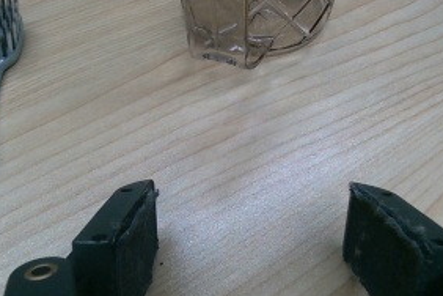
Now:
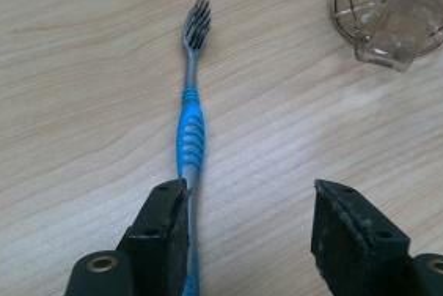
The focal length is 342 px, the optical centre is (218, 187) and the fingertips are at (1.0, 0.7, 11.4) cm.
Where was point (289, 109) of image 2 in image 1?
[111, 124]
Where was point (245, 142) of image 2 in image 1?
[43, 168]
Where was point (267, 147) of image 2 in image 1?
[72, 173]
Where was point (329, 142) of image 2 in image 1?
[155, 162]
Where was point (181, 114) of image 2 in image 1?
out of view
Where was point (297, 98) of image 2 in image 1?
[124, 110]
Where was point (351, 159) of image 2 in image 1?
[186, 181]
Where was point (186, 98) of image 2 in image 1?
out of view
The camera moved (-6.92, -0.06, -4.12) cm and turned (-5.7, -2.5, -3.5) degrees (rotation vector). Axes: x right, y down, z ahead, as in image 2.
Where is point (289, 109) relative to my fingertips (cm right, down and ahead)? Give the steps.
Same point in image 1: (111, 124)
Lens distortion: small
Corrected for the turn = (111, 124) rotated by (5.7, 2.5, 3.5) degrees = (130, 83)
Shift in x = 130 - 289 = -159 px
Pixels from centre = 130 - 218 = -88 px
Depth = (focal length * move right - pixels from centre * move ahead) / shift = (342 * (-6.92) - (-88) * (-4.12)) / (-159) = (-2366.64 - 362.56) / (-159) = -2729.2 / (-159) = 17.2 cm
Right of the camera = (x - centre x) * depth / focal length = (289 - 218) * 17.2 / 342 = 3.6 cm
Down from the camera = (y - centre y) * depth / focal length = (109 - 187) * 17.2 / 342 = -3.9 cm
From the fingertips = (right, down, depth) - fingertips = (3.6, -3.9, 17.2) - (1.0, 0.7, 11.4) = (2.6, -4.6, 5.8) cm
Between the fingers? no
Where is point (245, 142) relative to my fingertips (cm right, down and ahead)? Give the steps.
Same point in image 1: (43, 168)
Lens distortion: small
Corrected for the turn = (43, 168) rotated by (5.7, 2.5, 3.5) degrees = (62, 124)
Shift in x = 62 - 245 = -183 px
Pixels from centre = 62 - 218 = -156 px
Depth = (focal length * move right - pixels from centre * move ahead) / shift = (342 * (-6.92) - (-156) * (-4.12)) / (-183) = (-2366.64 - 642.72) / (-183) = -3009.36 / (-183) = 16.4 cm
Right of the camera = (x - centre x) * depth / focal length = (245 - 218) * 16.4 / 342 = 1.3 cm
Down from the camera = (y - centre y) * depth / focal length = (142 - 187) * 16.4 / 342 = -2.2 cm
From the fingertips = (right, down, depth) - fingertips = (1.3, -2.2, 16.4) - (1.0, 0.7, 11.4) = (0.3, -2.9, 5.0) cm
Between the fingers? no
